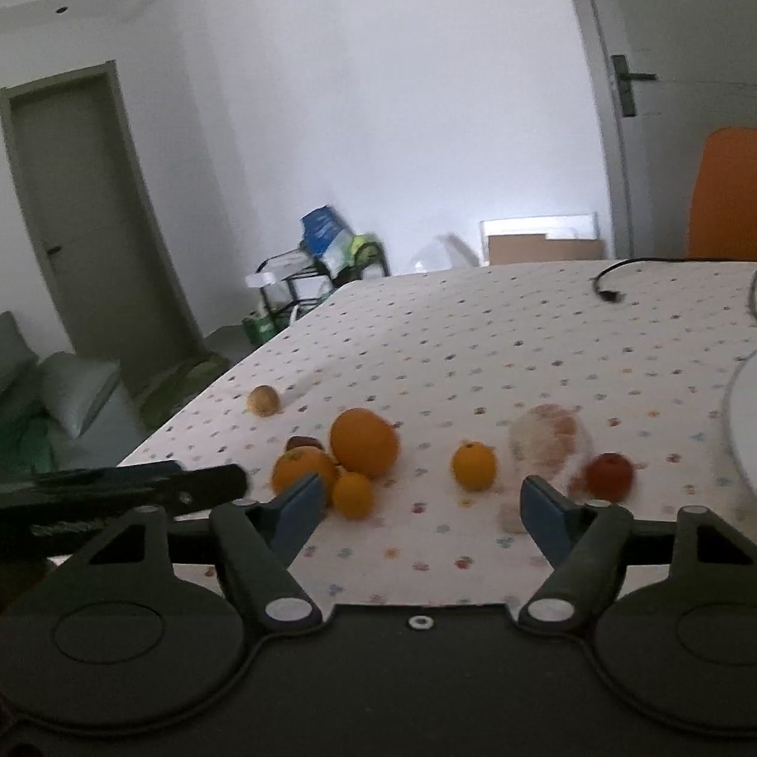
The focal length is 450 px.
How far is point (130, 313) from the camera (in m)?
2.25
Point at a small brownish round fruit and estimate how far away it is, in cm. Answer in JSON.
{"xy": [609, 474], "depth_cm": 19.9}
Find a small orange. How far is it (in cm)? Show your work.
Pixel: (473, 464)
Opposite edges: (474, 442), (474, 491)
Apparent size = 491 − 442 = 49 px
True size ≈ 2.6 cm
Depth = focal length × true size / apparent size = 450 × 2.6 / 49 = 23.9 cm
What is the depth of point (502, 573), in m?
0.18
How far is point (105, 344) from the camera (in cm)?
212.7
